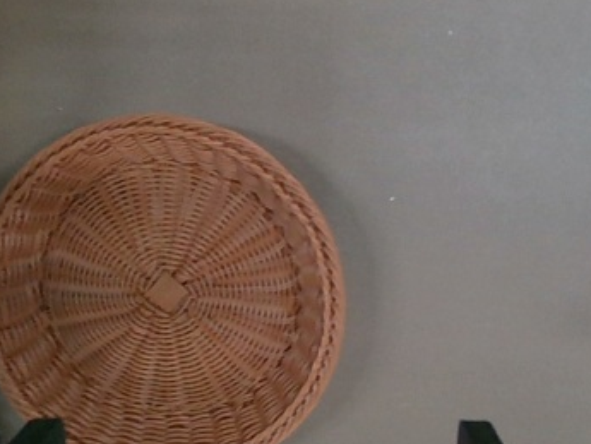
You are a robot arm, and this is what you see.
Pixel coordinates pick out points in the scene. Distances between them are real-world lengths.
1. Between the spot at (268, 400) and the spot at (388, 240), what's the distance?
Around 16.6cm
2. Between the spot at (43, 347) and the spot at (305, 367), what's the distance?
Around 22.2cm
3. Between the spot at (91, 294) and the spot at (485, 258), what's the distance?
Around 33.3cm
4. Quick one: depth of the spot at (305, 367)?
Around 52.9cm
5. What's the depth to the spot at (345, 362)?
Around 57.4cm
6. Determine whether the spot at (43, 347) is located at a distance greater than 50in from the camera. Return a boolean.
False
